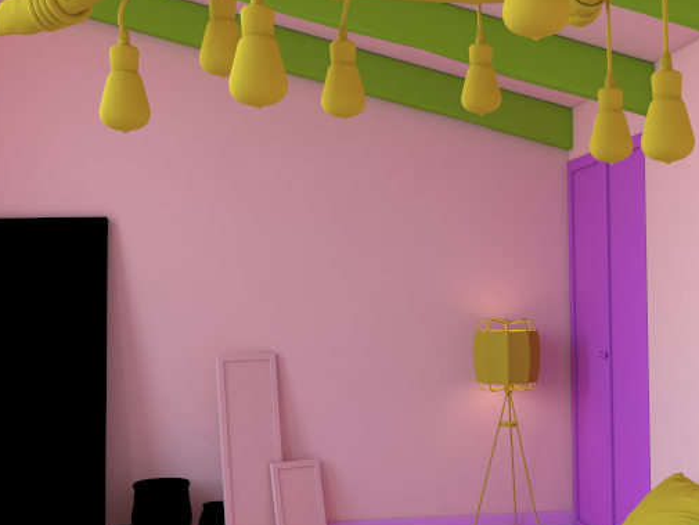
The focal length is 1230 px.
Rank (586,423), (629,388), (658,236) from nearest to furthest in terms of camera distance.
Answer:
(658,236) → (629,388) → (586,423)

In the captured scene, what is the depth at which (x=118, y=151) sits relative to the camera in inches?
328

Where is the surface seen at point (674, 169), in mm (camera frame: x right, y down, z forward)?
(1732, -495, 6433)

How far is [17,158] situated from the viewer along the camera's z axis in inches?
326

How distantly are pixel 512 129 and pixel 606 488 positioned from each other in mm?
2516

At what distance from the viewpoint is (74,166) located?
831cm

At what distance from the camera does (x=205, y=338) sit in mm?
8359

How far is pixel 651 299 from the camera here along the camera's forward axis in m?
6.84

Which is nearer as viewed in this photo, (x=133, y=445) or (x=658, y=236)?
(x=658, y=236)

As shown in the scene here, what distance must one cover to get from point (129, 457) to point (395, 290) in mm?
2099

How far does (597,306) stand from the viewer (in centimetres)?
797

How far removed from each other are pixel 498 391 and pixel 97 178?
3086mm

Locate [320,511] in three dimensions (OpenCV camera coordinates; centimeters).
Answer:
(-19, 167, 825)

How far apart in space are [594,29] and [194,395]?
12.1ft

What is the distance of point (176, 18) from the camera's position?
8.25 m

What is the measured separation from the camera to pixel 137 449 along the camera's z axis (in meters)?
8.31

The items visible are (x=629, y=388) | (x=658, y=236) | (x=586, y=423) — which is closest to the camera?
(x=658, y=236)

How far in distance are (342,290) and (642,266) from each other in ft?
7.50

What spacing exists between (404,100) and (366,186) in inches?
25.4

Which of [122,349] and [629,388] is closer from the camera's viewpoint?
[629,388]

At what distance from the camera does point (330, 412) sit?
8.41m

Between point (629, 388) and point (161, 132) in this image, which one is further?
point (161, 132)

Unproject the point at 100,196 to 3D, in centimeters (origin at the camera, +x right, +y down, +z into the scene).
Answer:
(-165, -44, 832)
